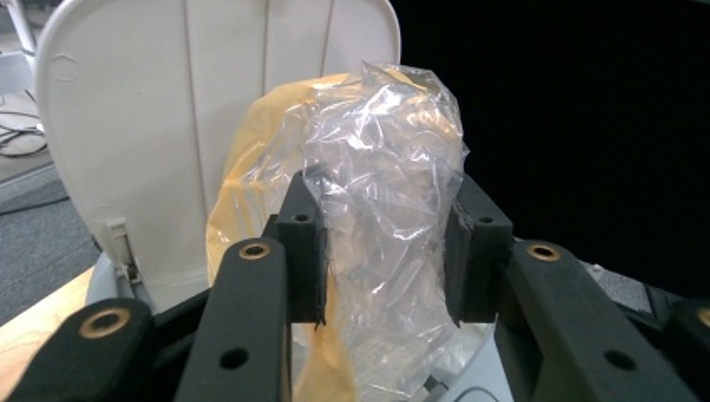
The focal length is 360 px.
The nearer to the camera, of the crinkled plastic bag located at (380, 208) and the spot at pixel (64, 295), is the crinkled plastic bag located at (380, 208).
Seen from the camera, the spot at pixel (30, 180) lies at a depth of 142.4 cm.
Between the crinkled plastic bag located at (380, 208) and the spot at pixel (434, 180), the distance is 1.6 cm.
The extra depth of the spot at pixel (238, 111) over the spot at pixel (136, 20) is 4.2 cm.
The estimated depth of the spot at pixel (434, 180) from the camera is 9.7 cm.
From the lens, the spot at pixel (113, 173) is about 14.1 cm away.
The range from the camera to the spot at pixel (449, 371) is 15.4 cm.
